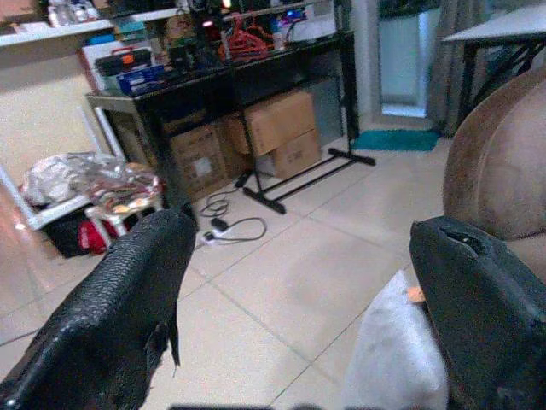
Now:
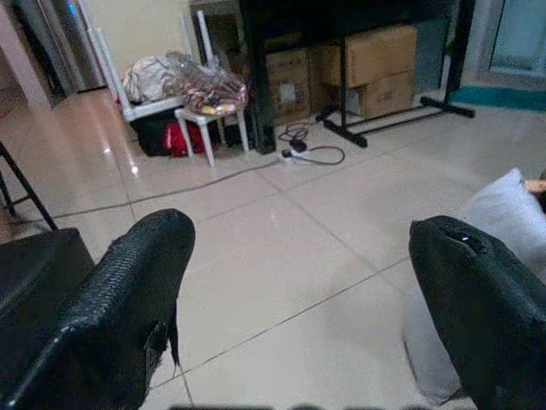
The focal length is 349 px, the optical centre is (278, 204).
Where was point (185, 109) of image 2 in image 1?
[96, 208]
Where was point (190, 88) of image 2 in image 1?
[98, 190]
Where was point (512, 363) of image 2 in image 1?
on the gripper
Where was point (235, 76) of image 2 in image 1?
[143, 170]
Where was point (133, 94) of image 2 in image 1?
[36, 199]
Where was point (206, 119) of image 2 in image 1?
[121, 217]
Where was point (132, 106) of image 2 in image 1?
[37, 211]
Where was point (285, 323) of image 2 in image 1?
out of view
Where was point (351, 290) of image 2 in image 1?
[289, 390]
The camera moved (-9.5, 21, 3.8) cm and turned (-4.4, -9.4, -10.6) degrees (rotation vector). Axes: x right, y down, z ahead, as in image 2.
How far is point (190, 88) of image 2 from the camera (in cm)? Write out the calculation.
Match in image 1: (98, 190)
Lens distortion: small
With the camera's turn undone = (98, 190) rotated by (4.4, 9.4, 10.6) degrees = (171, 139)
Parallax in y = 139 − 88 = 51 px
Pixels from centre = 139 − 204 = -65 px
Depth = (focal length × move down − pixels from centre × move ahead) / parallax = (349 × 21 − (-65) × 3.8) / 51 = (7329 − (-247)) / 51 = 7576 / 51 = 148.5 cm
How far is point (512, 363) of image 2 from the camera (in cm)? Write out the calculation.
Match in image 1: it moves with the camera, so can't triangulate
Estimated depth ≈ 6.2 cm
